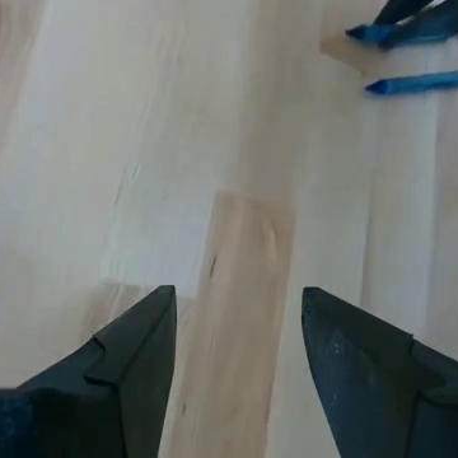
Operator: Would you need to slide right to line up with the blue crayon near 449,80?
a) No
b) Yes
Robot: b
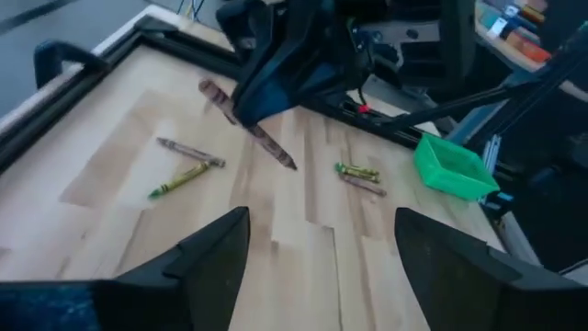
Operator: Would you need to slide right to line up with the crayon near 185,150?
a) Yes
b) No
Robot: b
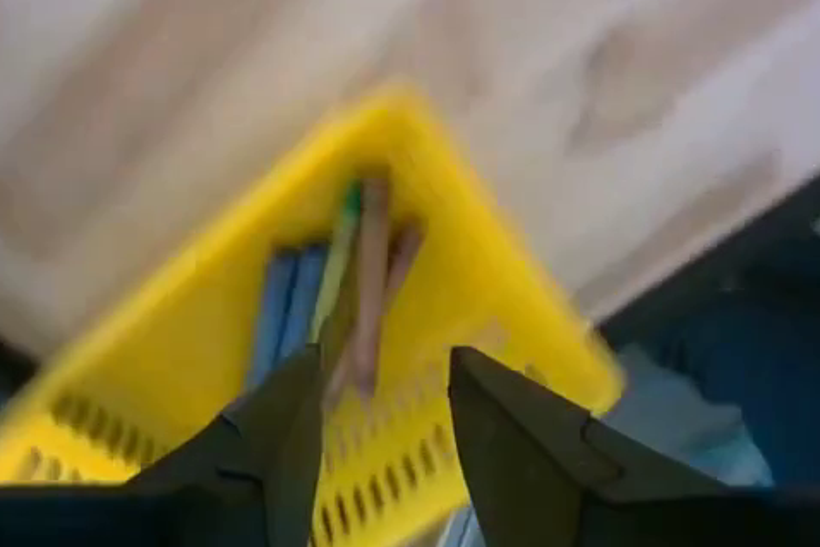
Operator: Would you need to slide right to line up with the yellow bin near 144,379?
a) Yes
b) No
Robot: b
